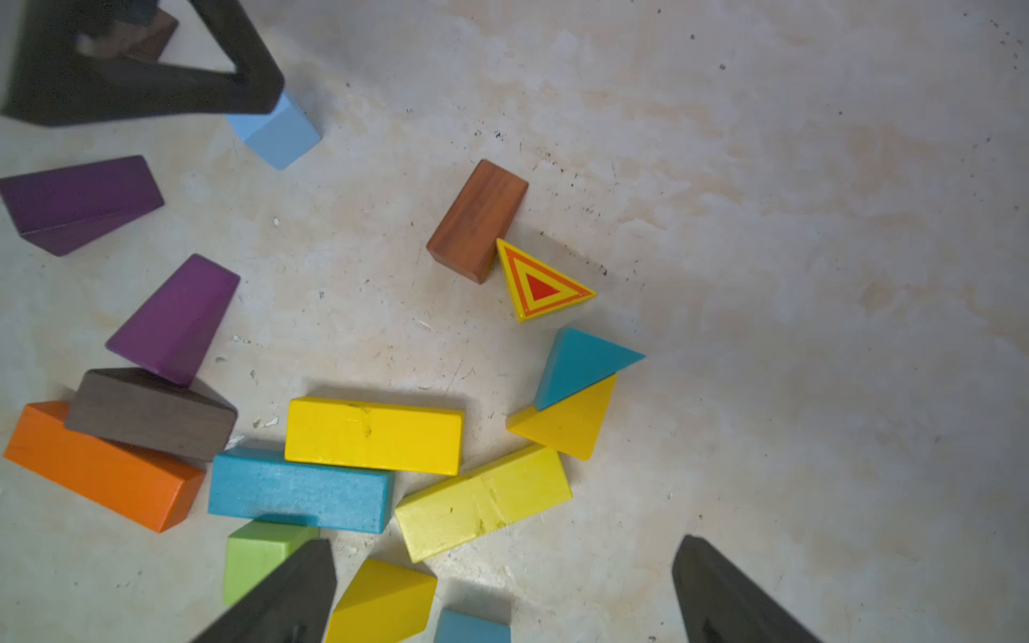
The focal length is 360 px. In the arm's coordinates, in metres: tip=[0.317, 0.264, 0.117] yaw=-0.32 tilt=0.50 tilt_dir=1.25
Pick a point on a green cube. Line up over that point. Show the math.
Green cube: pixel (262, 543)
Going straight down, the gripper lands at: (509, 452)
Error right in the image ~ -0.116 m
Error up in the image ~ -0.036 m
Image right, in the arm's axes = (cos(yaw), sin(yaw)) = (cos(-0.32), sin(-0.32)) = (0.949, -0.315)
Image up, in the arm's axes = (-sin(yaw), cos(yaw)) = (0.315, 0.949)
Move = error right * image right + error up * image up = -0.116 * (0.949, -0.315) + (-0.036) * (0.315, 0.949) = (-0.121, 0.002) m
Goal = tip + move = (0.317, 0.264) + (-0.121, 0.002) = (0.196, 0.266) m
Length of the move = sqrt((-0.121)**2 + 0.002**2) = 0.121 m
Lined up before moving (within 0.02 m)? 0.121 >= 0.02, so no
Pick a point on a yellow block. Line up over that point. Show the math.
Yellow block: pixel (520, 485)
Going straight down, the gripper lands at: (509, 452)
Error right in the image ~ 0.005 m
Error up in the image ~ -0.015 m
Image right, in the arm's axes = (cos(yaw), sin(yaw)) = (cos(-0.32), sin(-0.32)) = (0.949, -0.315)
Image up, in the arm's axes = (-sin(yaw), cos(yaw)) = (0.315, 0.949)
Move = error right * image right + error up * image up = 0.005 * (0.949, -0.315) + (-0.015) * (0.315, 0.949) = (0.000, -0.016) m
Goal = tip + move = (0.317, 0.264) + (0.000, -0.016) = (0.317, 0.248) m
Length of the move = sqrt(0.000**2 + (-0.016)**2) = 0.016 m
Lined up before moving (within 0.02 m)? 0.016 < 0.02, so yes
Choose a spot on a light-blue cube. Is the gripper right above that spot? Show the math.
Light-blue cube: pixel (280, 135)
Going straight down, the gripper lands at: (509, 452)
Error right in the image ~ -0.119 m
Error up in the image ~ 0.152 m
Image right, in the arm's axes = (cos(yaw), sin(yaw)) = (cos(-0.32), sin(-0.32)) = (0.949, -0.315)
Image up, in the arm's axes = (-sin(yaw), cos(yaw)) = (0.315, 0.949)
Move = error right * image right + error up * image up = -0.119 * (0.949, -0.315) + 0.152 * (0.315, 0.949) = (-0.065, 0.182) m
Goal = tip + move = (0.317, 0.264) + (-0.065, 0.182) = (0.252, 0.446) m
Length of the move = sqrt((-0.065)**2 + 0.182**2) = 0.193 m
Lined up (within 0.02 m)? 0.193 >= 0.02, so no
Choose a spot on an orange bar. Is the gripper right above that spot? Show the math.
Orange bar: pixel (137, 480)
Going straight down, the gripper lands at: (509, 452)
Error right in the image ~ -0.190 m
Error up in the image ~ -0.014 m
Image right, in the arm's axes = (cos(yaw), sin(yaw)) = (cos(-0.32), sin(-0.32)) = (0.949, -0.315)
Image up, in the arm's axes = (-sin(yaw), cos(yaw)) = (0.315, 0.949)
Move = error right * image right + error up * image up = -0.190 * (0.949, -0.315) + (-0.014) * (0.315, 0.949) = (-0.185, 0.047) m
Goal = tip + move = (0.317, 0.264) + (-0.185, 0.047) = (0.132, 0.311) m
Length of the move = sqrt((-0.185)**2 + 0.047**2) = 0.191 m
Lined up (within 0.02 m)? 0.191 >= 0.02, so no
